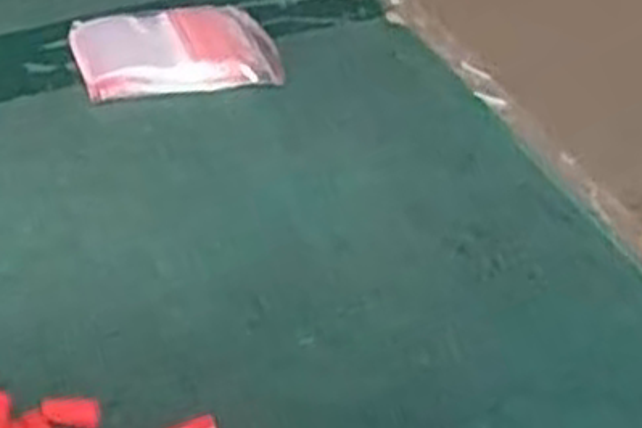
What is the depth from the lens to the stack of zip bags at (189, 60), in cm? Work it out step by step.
Opposite edges: (74, 63), (273, 42)
True size across the line of sight: about 11.3 cm
Apparent size = sqrt((273 - 74)^2 + (63 - 42)^2) = 200 px
Focal length: about 1190 px
Distance from the camera = focal length * true size / apparent size = 1190 * 11.3 / 200 = 67.2 cm
